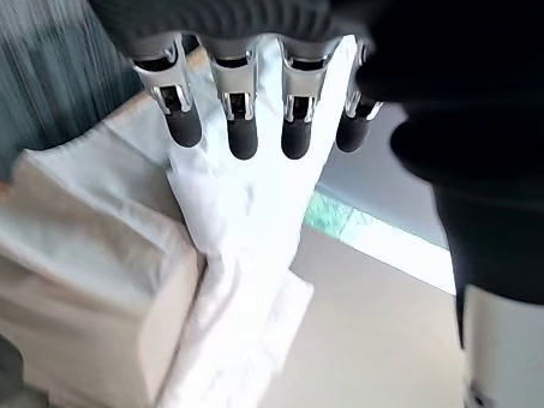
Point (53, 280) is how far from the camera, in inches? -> 18.3in
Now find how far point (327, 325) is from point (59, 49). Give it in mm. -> 1494mm
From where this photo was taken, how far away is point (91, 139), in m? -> 0.603m
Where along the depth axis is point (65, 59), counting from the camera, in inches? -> 33.4in
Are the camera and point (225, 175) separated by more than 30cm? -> yes
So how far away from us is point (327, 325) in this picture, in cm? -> 175.5cm
